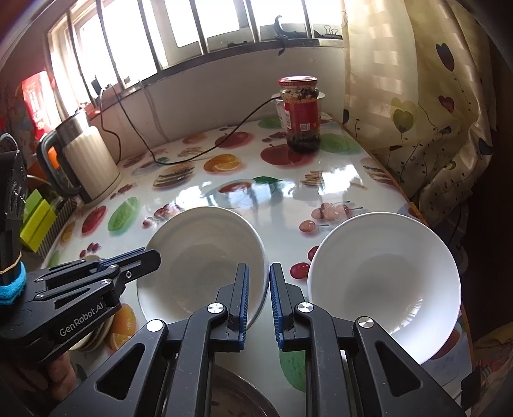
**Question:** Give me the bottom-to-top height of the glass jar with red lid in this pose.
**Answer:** About 13.2 centimeters.

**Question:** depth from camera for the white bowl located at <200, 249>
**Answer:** About 16.8 centimeters.

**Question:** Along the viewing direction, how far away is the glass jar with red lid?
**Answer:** About 26.1 centimeters.

